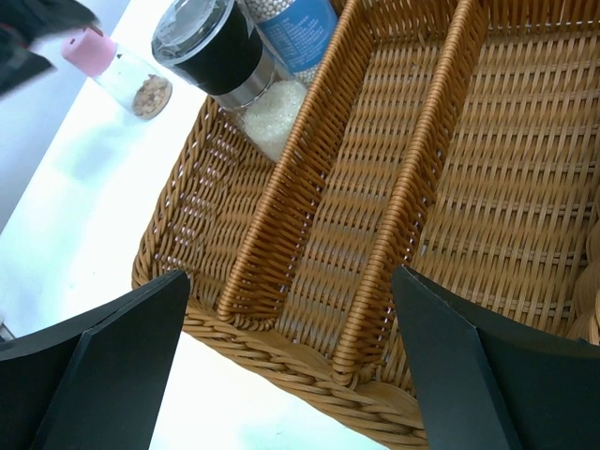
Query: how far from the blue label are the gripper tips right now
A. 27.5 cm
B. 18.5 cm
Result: B.
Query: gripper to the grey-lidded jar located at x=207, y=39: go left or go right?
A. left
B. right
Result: A.
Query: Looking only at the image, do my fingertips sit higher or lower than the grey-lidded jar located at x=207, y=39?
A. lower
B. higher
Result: A.
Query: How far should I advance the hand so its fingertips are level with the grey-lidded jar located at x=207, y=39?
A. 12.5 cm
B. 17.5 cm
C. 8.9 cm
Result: A.
